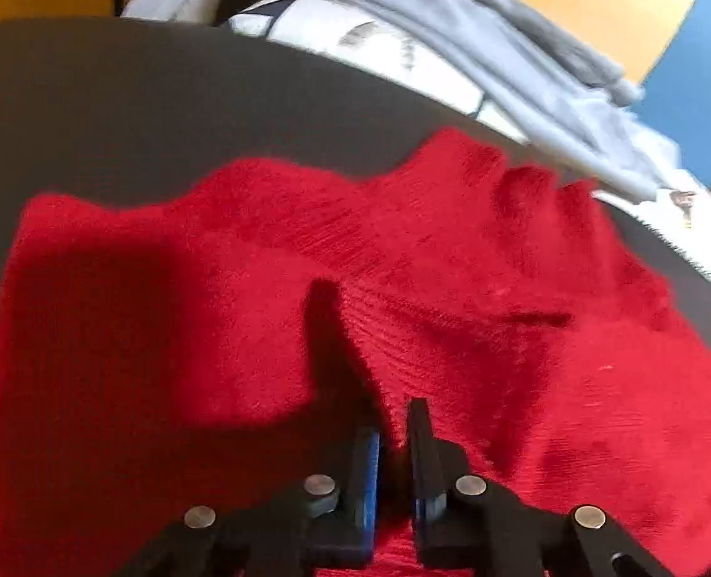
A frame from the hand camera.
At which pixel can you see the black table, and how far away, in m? (108, 117), 0.197 meters
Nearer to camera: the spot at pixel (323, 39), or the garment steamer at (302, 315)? There isn't a garment steamer in this view.
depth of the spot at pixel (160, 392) 0.115 meters.
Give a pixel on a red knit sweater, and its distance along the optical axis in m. (517, 307), 0.166 meters
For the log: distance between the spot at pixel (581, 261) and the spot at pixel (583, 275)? 0.011 meters.
